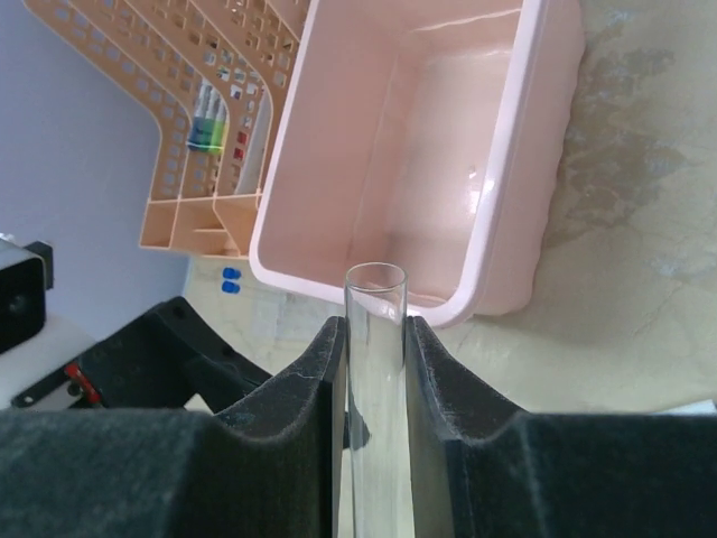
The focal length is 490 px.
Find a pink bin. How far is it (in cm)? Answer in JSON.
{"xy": [410, 185], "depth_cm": 49.5}
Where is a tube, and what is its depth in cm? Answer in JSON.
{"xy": [374, 288], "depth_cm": 13.5}
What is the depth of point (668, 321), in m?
0.338
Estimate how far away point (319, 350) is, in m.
0.113
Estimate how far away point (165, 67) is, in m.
0.583
